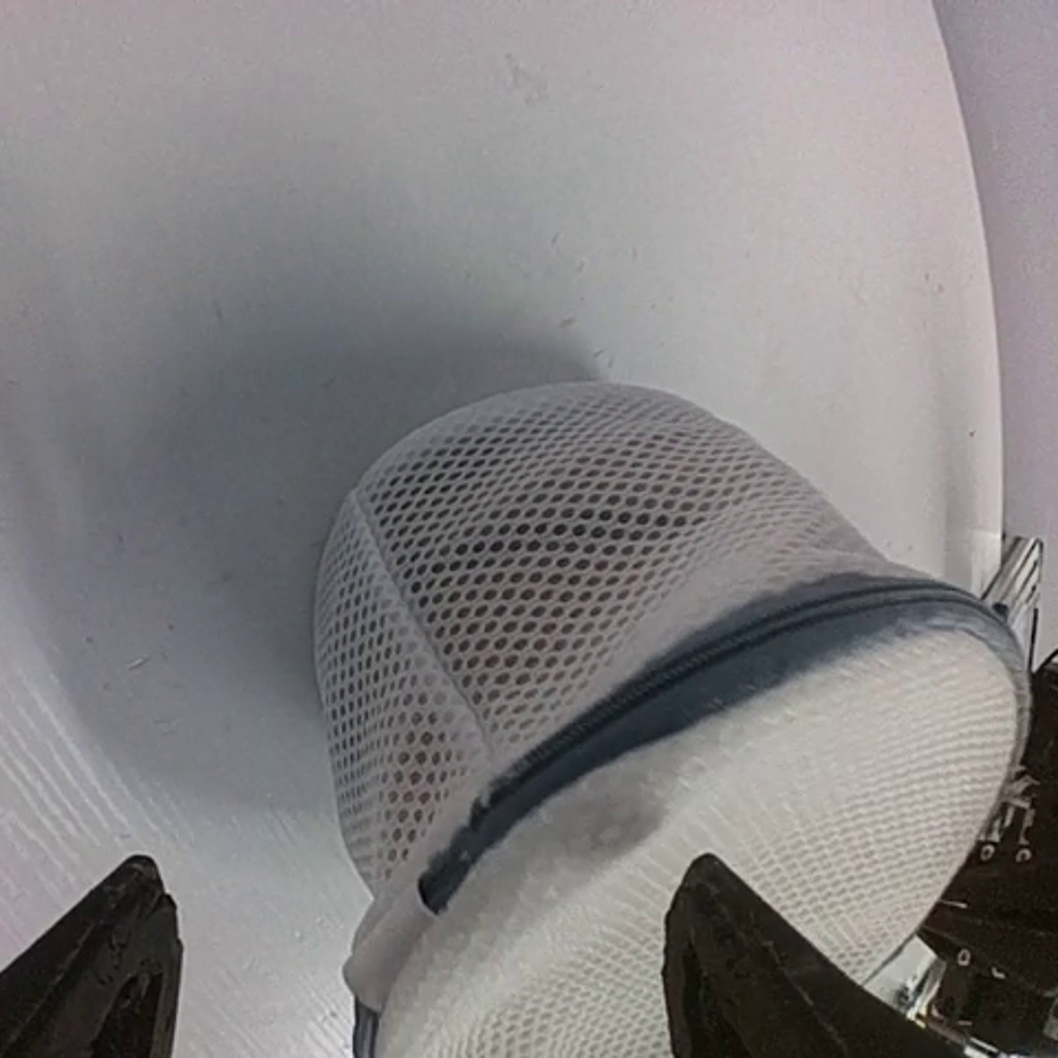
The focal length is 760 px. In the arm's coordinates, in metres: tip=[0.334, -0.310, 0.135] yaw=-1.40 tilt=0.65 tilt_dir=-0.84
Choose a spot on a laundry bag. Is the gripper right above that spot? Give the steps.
Laundry bag: pixel (585, 739)
Spot straight below the gripper: (423, 904)
Gap right in the picture ≈ 0.021 m
Gap up in the picture ≈ 0.023 m
Picture right, in the arm's axes = (cos(yaw), sin(yaw)) = (cos(-1.40), sin(-1.40)) = (0.170, -0.985)
Picture up, in the arm's axes = (-sin(yaw), cos(yaw)) = (0.985, 0.170)
Move = gap right · picture right + gap up · picture up = 0.021 · (0.170, -0.985) + 0.023 · (0.985, 0.170) = (0.026, -0.017) m
New position = tip + move = (0.334, -0.310) + (0.026, -0.017) = (0.360, -0.327) m
Distance to move = √(0.026² + (-0.017)²) = 0.031 m
Lined up (within 0.02 m)? 0.031 ≥ 0.02, so no
